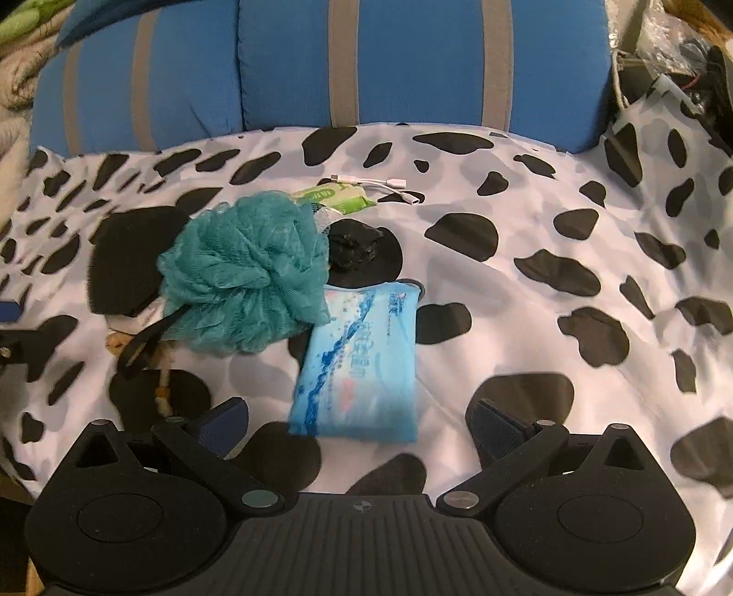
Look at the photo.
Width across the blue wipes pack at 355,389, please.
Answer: 2.9 inches
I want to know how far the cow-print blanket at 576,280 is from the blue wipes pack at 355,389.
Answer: 8.6 inches
